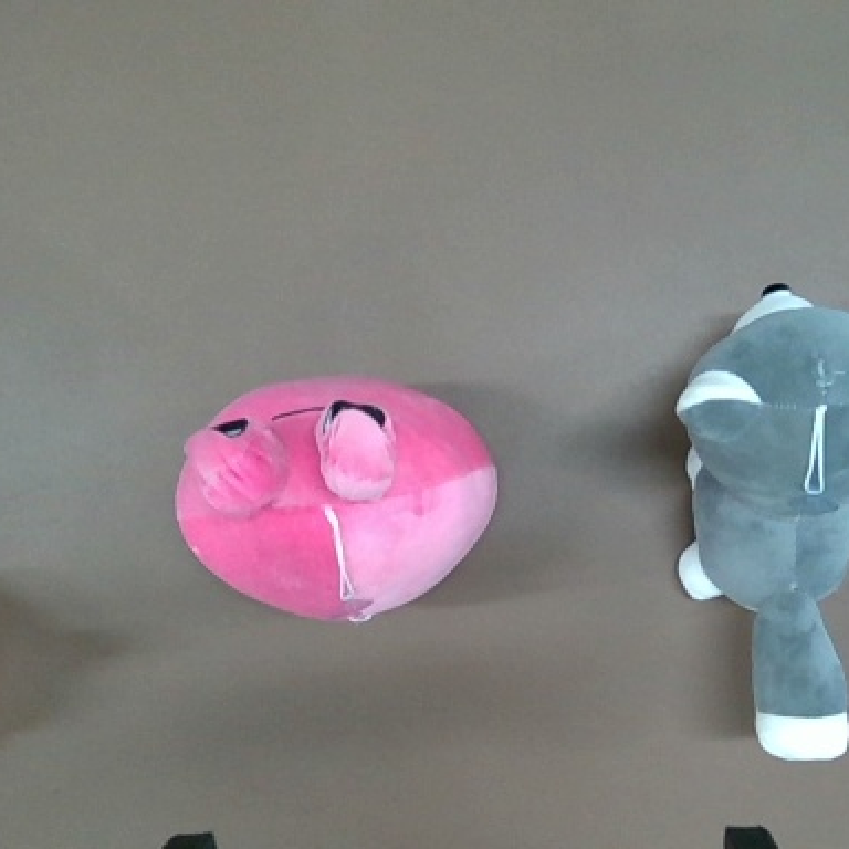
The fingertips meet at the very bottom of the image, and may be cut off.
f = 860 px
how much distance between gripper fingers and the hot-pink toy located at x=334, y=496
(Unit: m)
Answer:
I'd put it at 0.296 meters.
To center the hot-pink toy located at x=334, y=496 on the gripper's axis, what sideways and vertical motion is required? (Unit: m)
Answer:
The gripper should go 0.085 meters to the left and 0.047 meters up.
